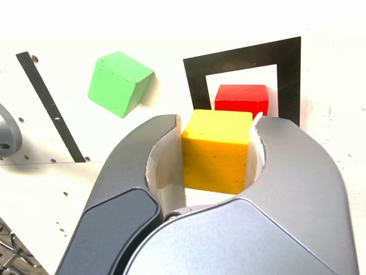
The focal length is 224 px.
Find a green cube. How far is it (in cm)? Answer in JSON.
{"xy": [118, 83], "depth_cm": 18.9}
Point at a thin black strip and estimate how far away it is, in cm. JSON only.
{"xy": [51, 106], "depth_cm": 27.5}
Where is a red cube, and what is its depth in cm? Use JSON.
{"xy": [242, 100], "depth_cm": 17.1}
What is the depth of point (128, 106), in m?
0.199
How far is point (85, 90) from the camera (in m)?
0.251
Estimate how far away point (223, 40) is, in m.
0.188
